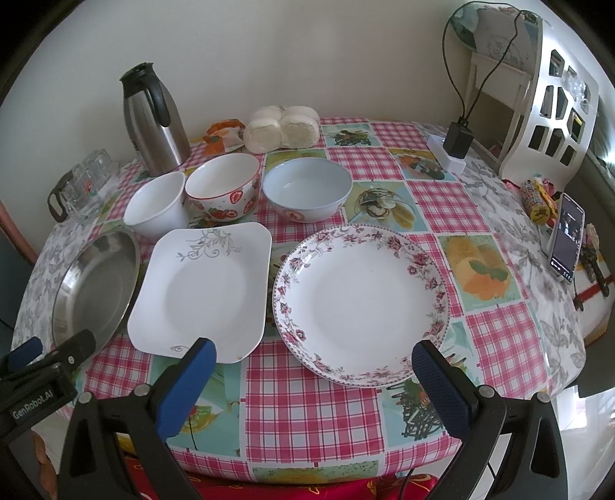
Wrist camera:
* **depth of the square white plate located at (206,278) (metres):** 0.266
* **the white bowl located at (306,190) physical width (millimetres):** 111
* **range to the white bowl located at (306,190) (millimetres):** 313
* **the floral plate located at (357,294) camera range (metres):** 0.250
